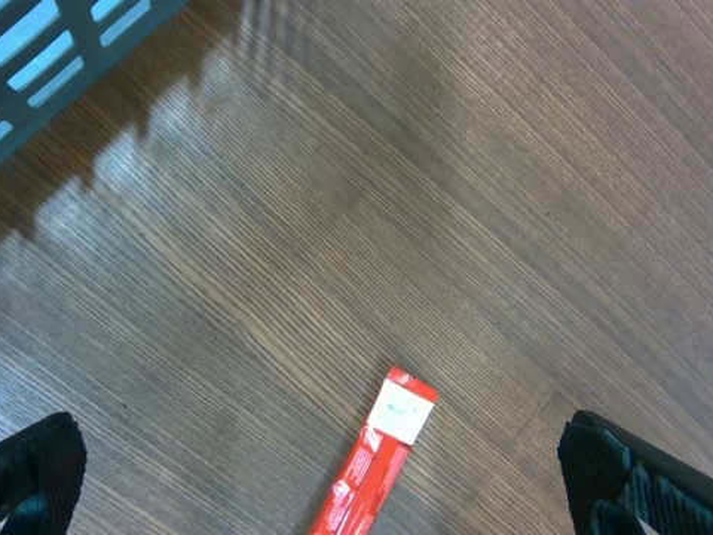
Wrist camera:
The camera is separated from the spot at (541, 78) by 11.9 inches.
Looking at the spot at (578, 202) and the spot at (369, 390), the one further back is the spot at (578, 202).
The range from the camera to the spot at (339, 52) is 10.5 inches.
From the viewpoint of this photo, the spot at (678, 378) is 12.6 inches away.
